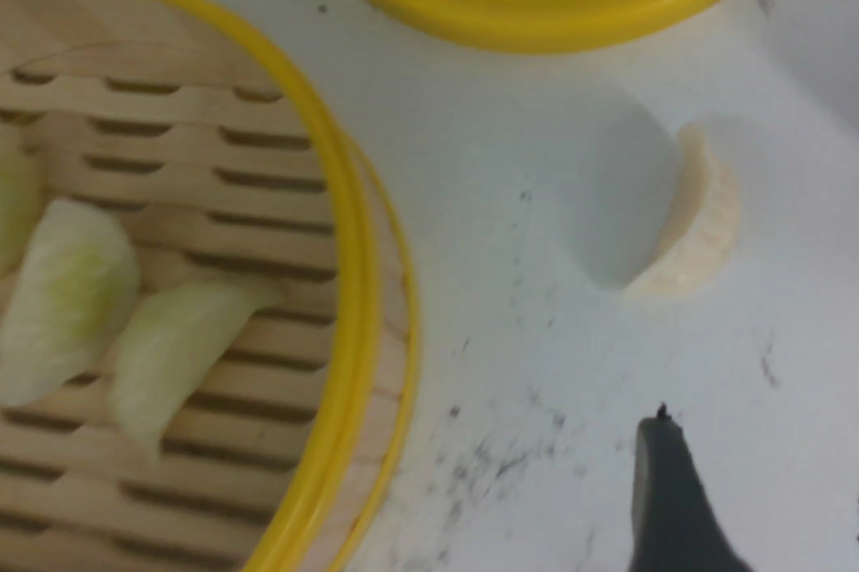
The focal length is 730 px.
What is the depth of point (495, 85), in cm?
28.3
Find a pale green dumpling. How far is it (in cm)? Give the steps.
Location: (75, 294)
Endpoints: (40, 397), (103, 212)
Span in the image = sqrt((103 - 40)**2 + (397 - 212)**2) = 195 px
True span ~ 6.0 cm
Depth = focal length * true span / span in the image = 730 * 6.0 / 195 = 22.5 cm
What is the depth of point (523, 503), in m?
0.237
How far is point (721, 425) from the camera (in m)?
0.236
